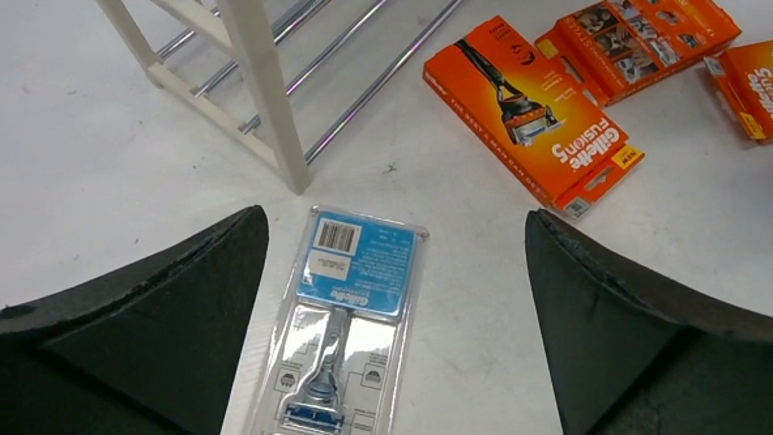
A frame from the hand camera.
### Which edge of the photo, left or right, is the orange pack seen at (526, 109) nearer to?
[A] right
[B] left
A

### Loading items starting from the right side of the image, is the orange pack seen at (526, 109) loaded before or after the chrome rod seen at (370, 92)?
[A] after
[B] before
B

